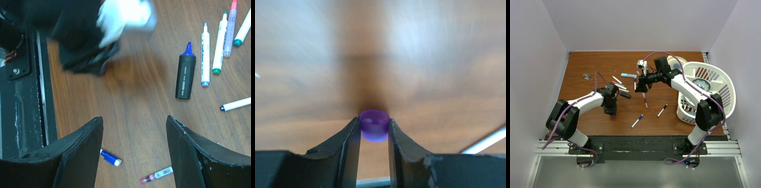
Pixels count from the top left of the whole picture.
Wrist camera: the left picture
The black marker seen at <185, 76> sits 7 in from the gripper's fingertips.
